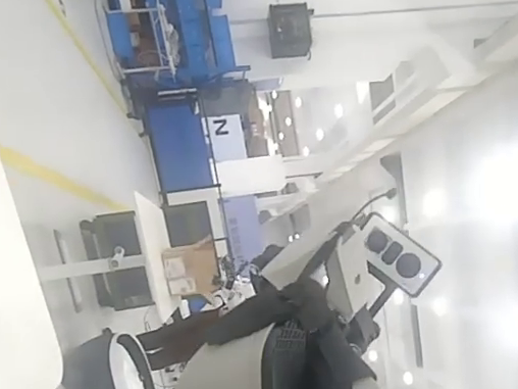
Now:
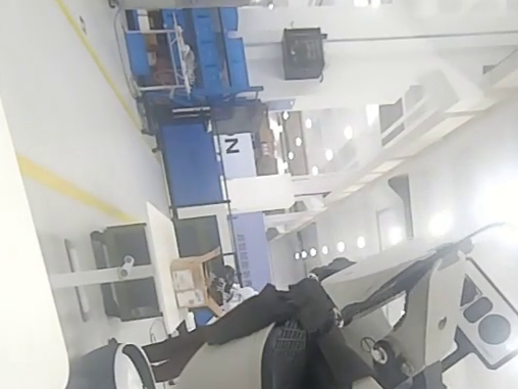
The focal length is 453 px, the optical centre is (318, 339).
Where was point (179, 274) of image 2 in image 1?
[171, 262]
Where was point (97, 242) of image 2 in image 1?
[86, 231]
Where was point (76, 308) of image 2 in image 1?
[69, 300]
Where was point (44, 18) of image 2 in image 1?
[22, 2]
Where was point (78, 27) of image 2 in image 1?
[57, 9]
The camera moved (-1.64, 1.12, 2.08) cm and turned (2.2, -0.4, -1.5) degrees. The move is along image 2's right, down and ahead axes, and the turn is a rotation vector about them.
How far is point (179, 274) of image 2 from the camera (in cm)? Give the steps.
Match in image 1: (171, 262)
Lens distortion: small
With the camera's turn undone = (171, 262) rotated by (-2.2, 0.4, 1.5) degrees = (177, 276)
Disparity in x = 177 - 179 = -2 px, too small to triangulate
Depth by eye ≈ 232.5 cm
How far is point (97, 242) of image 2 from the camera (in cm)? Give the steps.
Match in image 1: (86, 231)
Lens distortion: small
With the camera's turn undone = (86, 231) rotated by (-2.2, 0.4, 1.5) degrees = (95, 244)
Disparity in x = 95 - 97 = -2 px, too small to triangulate
Depth by eye ≈ 300.7 cm
